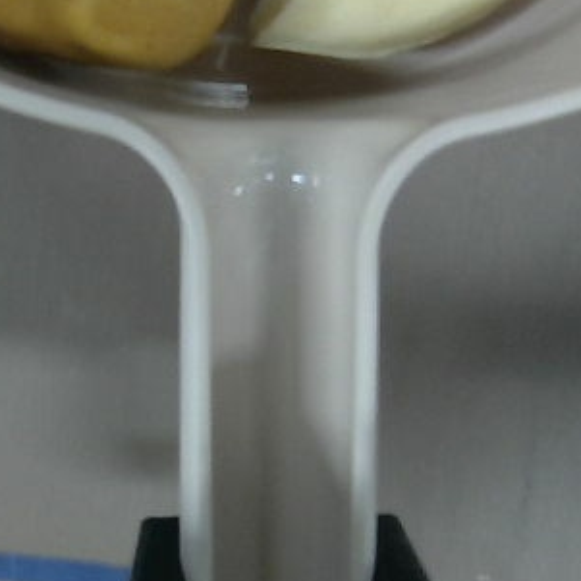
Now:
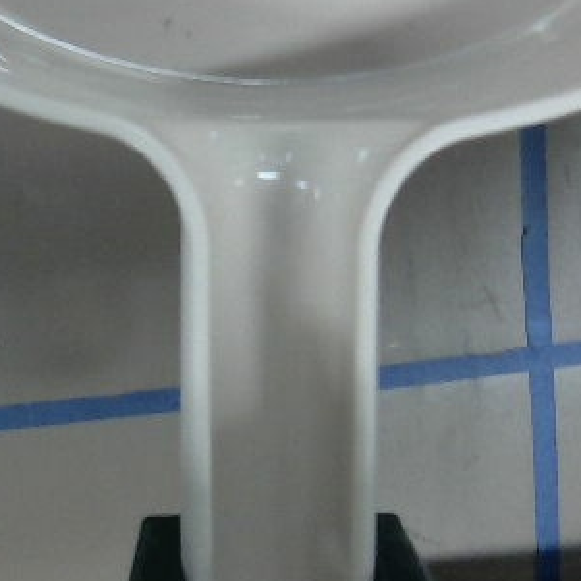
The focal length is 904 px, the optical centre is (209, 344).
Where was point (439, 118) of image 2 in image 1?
moved
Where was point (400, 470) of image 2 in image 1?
out of view
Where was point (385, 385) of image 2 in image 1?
out of view
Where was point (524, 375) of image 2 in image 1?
out of view
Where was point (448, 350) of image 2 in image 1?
out of view
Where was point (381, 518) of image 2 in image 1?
on the gripper
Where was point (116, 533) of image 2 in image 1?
out of view
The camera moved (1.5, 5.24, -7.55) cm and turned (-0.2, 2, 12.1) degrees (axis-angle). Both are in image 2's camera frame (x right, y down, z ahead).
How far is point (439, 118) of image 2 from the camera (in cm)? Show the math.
In image 1: it moved, so can't triangulate
Depth ≈ 14.1 cm
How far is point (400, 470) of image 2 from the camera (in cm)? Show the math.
In image 1: out of view, so can't triangulate
Depth ≈ 36.5 cm
